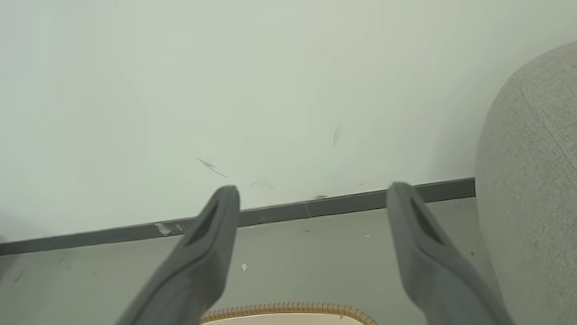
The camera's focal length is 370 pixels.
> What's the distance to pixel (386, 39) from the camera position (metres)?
About 0.502 metres.
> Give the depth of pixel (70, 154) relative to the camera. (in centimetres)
About 73.9 centimetres.
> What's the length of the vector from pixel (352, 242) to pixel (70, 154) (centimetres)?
Around 57.5 centimetres.
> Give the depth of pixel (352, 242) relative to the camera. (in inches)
26.3 inches.
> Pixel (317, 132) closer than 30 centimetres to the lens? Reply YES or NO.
NO
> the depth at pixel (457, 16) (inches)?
Maybe 18.5 inches.
